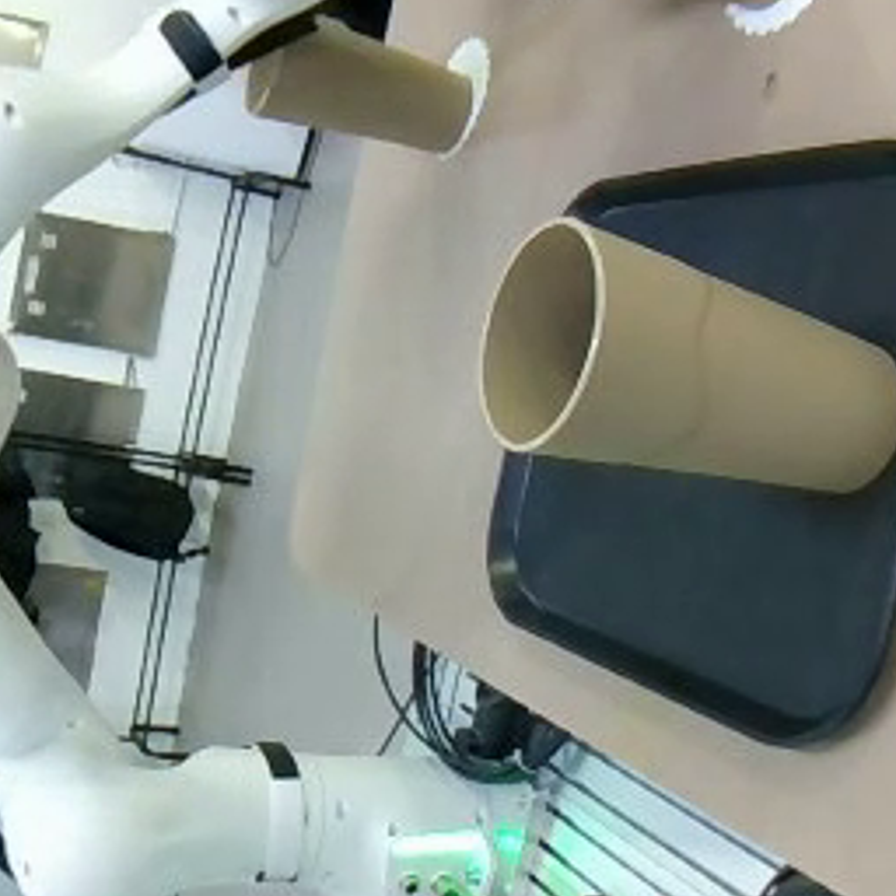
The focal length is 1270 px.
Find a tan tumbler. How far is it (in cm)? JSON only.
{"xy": [624, 355], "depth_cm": 41.4}
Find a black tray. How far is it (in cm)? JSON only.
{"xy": [740, 600], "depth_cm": 57.3}
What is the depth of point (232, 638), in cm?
402.0
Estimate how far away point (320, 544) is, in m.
1.09
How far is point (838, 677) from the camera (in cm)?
50.9
